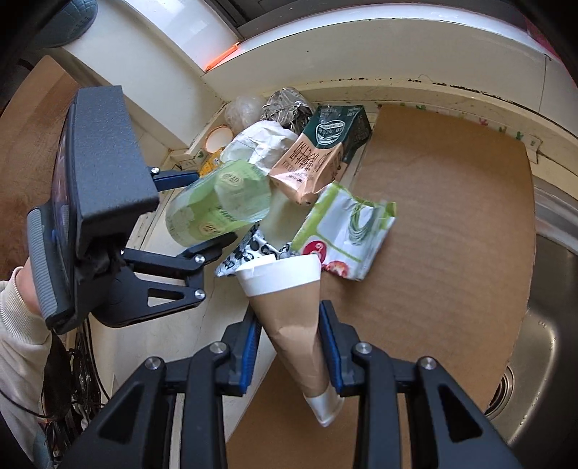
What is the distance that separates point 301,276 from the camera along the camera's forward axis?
0.091 metres

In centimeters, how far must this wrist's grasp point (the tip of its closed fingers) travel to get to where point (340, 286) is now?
4.2

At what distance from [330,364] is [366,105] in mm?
248

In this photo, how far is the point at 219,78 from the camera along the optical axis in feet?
0.827

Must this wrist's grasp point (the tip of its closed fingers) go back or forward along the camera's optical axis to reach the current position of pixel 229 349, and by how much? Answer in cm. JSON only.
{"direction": "back", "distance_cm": 5.2}

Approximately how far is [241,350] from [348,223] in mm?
115

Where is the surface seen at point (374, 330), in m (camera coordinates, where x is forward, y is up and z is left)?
(0.130, -0.054, -0.055)

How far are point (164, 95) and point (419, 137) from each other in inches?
13.29

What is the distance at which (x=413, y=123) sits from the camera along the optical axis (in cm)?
16.4

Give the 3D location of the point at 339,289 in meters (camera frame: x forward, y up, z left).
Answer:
(0.151, -0.030, -0.035)

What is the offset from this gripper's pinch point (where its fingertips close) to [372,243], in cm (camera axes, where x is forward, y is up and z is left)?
(0.9, 3.9, -5.3)

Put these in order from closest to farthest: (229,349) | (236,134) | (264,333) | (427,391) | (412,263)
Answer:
(427,391) → (229,349) → (412,263) → (264,333) → (236,134)

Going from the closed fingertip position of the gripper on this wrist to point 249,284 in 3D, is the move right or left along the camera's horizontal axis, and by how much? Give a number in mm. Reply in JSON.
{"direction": "left", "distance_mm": 18}

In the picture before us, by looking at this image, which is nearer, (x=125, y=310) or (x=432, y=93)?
(x=125, y=310)

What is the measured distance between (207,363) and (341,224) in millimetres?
126

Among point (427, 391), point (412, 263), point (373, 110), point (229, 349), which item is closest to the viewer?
point (427, 391)

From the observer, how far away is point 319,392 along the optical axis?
9.7 centimetres

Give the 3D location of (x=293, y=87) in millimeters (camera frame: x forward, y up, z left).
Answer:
(228, 204, -5)

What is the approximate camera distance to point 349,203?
6.11 inches

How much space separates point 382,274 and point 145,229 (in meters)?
0.397

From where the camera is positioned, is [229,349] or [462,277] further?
[462,277]

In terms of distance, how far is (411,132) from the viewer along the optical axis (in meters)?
0.162

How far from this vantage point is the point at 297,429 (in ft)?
0.410

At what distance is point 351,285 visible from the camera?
148 millimetres

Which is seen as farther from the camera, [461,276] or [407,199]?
[407,199]

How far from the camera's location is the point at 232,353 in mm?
77

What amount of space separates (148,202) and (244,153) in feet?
0.521
